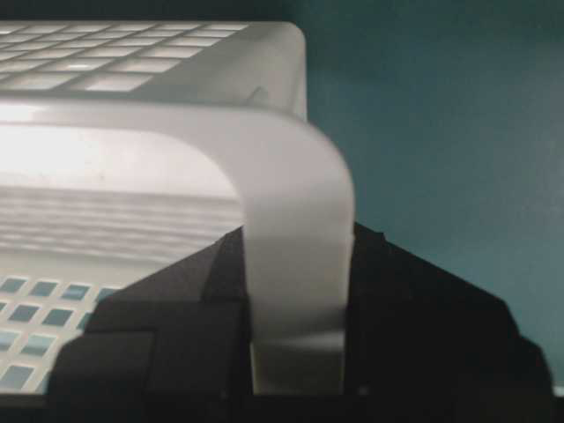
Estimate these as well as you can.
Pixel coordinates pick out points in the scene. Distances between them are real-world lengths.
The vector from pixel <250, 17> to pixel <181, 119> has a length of 12.4 centimeters.
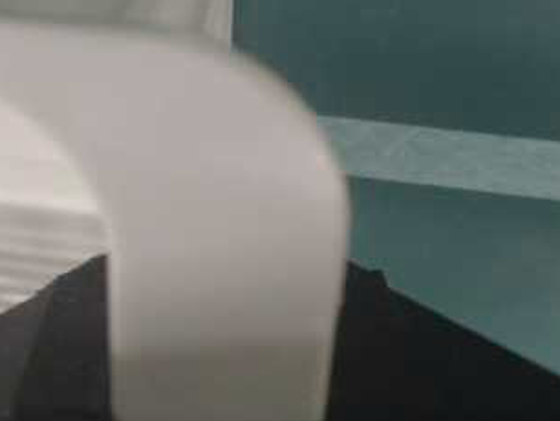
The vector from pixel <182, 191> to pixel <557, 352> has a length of 15.6 centimeters.
